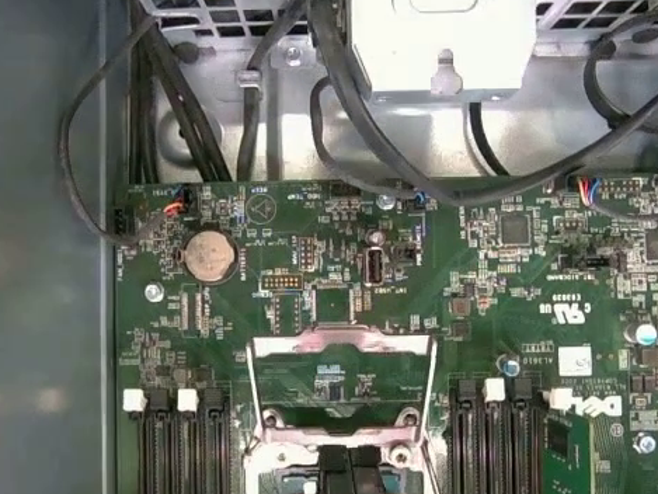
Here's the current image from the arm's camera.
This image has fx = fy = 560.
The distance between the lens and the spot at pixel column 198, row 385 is 22 centimetres.
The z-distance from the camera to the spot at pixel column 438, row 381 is 22 centimetres.
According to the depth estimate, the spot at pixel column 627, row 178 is 23 centimetres from the camera.
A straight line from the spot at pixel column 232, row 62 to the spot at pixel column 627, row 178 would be 17 centimetres long.
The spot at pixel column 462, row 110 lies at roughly 24 centimetres from the camera.
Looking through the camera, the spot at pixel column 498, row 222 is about 23 centimetres away.
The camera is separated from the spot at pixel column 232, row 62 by 25 centimetres.
